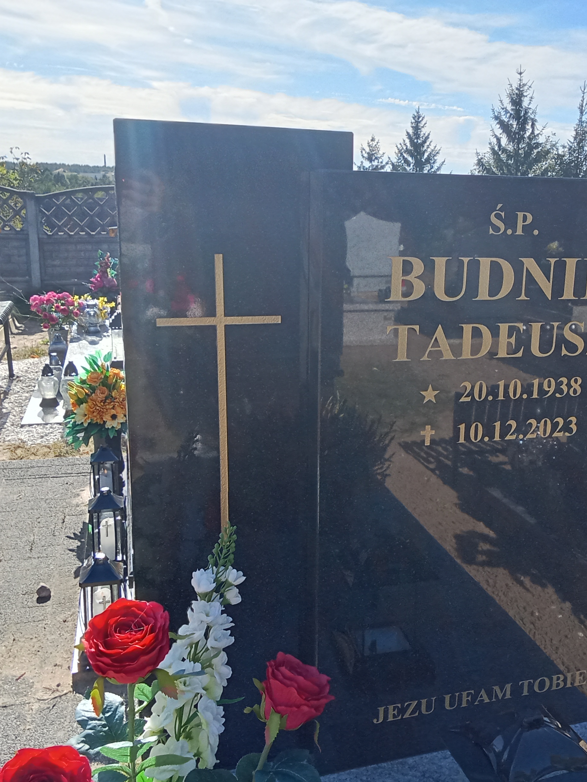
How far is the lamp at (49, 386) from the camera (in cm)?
449.5
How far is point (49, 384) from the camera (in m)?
4.441
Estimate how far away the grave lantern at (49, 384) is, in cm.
449.5
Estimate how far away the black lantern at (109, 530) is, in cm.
262.1
